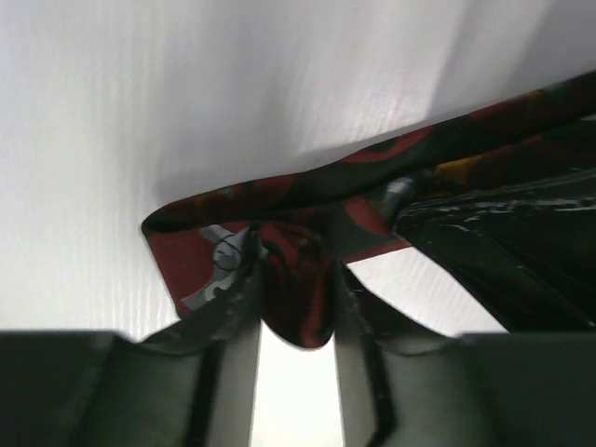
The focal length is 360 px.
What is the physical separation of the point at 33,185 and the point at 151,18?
8.4 cm

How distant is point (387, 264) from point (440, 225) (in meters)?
0.051

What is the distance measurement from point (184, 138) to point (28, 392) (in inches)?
4.88

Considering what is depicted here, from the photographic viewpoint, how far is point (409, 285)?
185mm

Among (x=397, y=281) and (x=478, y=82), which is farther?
(x=397, y=281)

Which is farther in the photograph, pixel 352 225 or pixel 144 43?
pixel 352 225

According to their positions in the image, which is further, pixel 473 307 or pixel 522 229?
pixel 473 307

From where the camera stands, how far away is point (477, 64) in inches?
5.39

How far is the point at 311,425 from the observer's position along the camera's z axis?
0.234 metres

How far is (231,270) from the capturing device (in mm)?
139

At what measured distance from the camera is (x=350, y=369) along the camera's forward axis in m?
0.099

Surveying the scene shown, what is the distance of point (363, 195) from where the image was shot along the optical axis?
15.1 centimetres

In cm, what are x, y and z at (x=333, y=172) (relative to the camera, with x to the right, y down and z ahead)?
(1.5, -2.2, 15.0)

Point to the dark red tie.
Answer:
(307, 200)

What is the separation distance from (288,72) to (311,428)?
0.216 meters

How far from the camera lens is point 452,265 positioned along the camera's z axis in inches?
5.29

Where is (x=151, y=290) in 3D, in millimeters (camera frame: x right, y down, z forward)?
(-72, 32, 177)

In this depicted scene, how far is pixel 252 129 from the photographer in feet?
0.471
